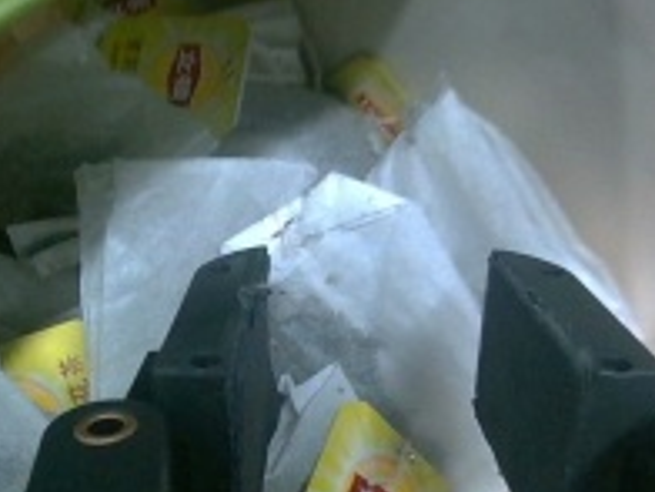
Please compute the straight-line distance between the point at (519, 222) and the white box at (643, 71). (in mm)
30 mm
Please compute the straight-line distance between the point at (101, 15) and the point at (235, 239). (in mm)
72 mm
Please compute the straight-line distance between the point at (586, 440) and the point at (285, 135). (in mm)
93 mm
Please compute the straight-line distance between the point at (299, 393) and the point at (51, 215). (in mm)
61 mm
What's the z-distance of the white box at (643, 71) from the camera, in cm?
11 cm
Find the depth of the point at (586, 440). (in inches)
3 in
